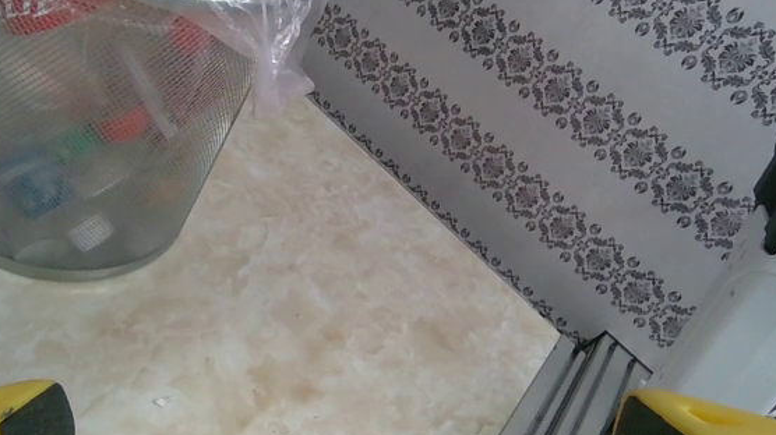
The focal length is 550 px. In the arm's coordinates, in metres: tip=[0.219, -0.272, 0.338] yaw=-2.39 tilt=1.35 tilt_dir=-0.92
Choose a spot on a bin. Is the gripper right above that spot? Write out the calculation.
Bin: pixel (76, 134)
Spot straight below the gripper: below the image
Offset right in the image ≈ -0.108 m
Offset up in the image ≈ 0.231 m
Image right, in the arm's axes = (cos(yaw), sin(yaw)) = (cos(-2.39), sin(-2.39)) = (-0.731, -0.683)
Image up, in the arm's axes = (-sin(yaw), cos(yaw)) = (0.683, -0.731)
Move = offset right × image right + offset up × image up = -0.108 × (-0.731, -0.683) + 0.231 × (0.683, -0.731) = (0.237, -0.095) m
Goal = tip + move = (0.219, -0.272) + (0.237, -0.095) = (0.456, -0.367) m
Length of the move = √(0.237² + (-0.095)²) = 0.255 m
Lined up (within 0.02 m)? 0.255 ≥ 0.02, so no
